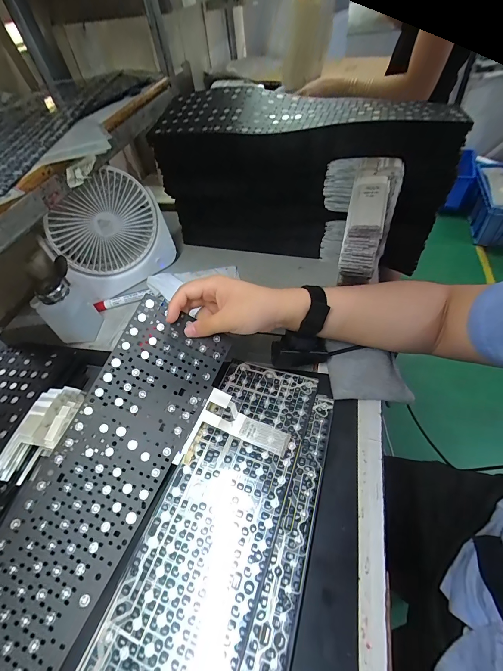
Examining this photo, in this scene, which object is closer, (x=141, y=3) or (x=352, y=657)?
(x=352, y=657)

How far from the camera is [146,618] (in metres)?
0.264

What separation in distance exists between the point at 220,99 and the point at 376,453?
0.543m

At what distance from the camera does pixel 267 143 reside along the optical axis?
1.399ft

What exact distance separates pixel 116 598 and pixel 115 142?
510 mm

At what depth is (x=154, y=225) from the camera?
53.4 cm

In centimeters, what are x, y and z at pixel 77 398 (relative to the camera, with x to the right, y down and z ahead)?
(-22.2, 8.0, 38.8)

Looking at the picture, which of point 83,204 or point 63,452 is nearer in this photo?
point 63,452

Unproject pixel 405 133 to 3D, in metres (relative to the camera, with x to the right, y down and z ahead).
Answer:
(0.184, -0.242, 0.366)

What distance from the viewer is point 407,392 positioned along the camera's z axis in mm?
388

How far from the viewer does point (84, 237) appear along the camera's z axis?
486 millimetres

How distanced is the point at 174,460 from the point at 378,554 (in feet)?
0.730

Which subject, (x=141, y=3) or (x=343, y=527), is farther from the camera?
(x=141, y=3)

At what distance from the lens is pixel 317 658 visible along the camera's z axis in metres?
0.242

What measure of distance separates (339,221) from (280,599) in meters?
0.490

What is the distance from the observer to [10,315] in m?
0.602

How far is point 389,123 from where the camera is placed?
0.366 m

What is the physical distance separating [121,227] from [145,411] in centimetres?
31.3

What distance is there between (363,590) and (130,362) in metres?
0.323

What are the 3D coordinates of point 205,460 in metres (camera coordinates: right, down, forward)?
(-0.052, 0.140, 0.342)

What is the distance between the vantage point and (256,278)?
0.592 metres

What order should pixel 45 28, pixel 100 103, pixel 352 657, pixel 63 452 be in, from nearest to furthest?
pixel 352 657
pixel 63 452
pixel 100 103
pixel 45 28

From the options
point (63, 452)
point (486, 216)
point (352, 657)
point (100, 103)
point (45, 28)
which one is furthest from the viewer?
point (486, 216)
